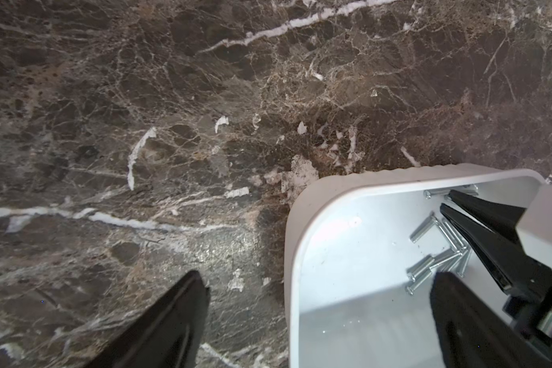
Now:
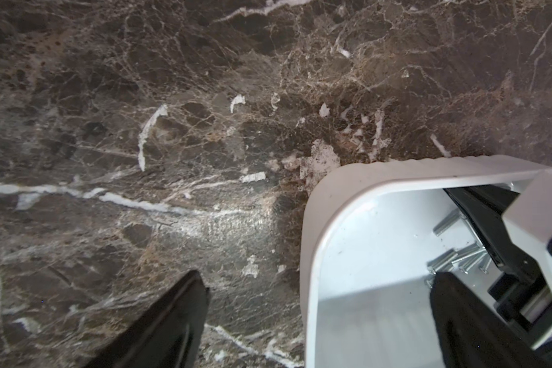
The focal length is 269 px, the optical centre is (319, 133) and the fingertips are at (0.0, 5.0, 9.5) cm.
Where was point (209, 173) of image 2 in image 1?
[195, 190]
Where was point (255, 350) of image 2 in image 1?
[242, 367]
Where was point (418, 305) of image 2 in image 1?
[401, 312]
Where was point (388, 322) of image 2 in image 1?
[372, 330]
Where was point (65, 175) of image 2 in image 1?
[56, 197]
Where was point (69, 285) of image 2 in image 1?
[55, 307]
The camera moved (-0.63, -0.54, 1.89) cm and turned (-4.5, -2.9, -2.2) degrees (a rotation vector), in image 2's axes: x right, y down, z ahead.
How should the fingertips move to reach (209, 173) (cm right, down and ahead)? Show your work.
Same point in image 1: (195, 190)
Lens distortion: small, but non-square pixels can throw off triangulation
Depth ≈ 18.0 cm
Right of the camera ≈ -7.4 cm
Down from the camera ≈ 2.5 cm
From the fingertips = (right, down, depth) - fingertips = (-7.4, 2.5, 18.0) - (0.0, 5.0, 9.5) = (-7.4, -2.5, 8.5) cm
Between the fingers? no
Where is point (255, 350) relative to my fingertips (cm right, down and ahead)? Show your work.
Same point in image 1: (242, 367)
Lens distortion: small
With the camera's turn undone = (242, 367) rotated by (4.5, 2.9, 2.2) degrees = (253, 327)
Parallax in y = 327 - 350 = -23 px
Pixels from centre = 327 - 133 = 194 px
Depth = (focal length * move down - pixels from centre * move ahead) / parallax = (269 * (-0.54) - 194 * 1.89) / (-23) = (-145.26 - 366.66) / (-23) = -511.92 / (-23) = 22.3 cm
Right of the camera ≈ -5.4 cm
Down from the camera ≈ 16.9 cm
From the fingertips = (right, down, depth) - fingertips = (-5.4, 16.9, 22.3) - (0.0, 5.0, 9.5) = (-5.4, 11.9, 12.8) cm
Between the fingers? no
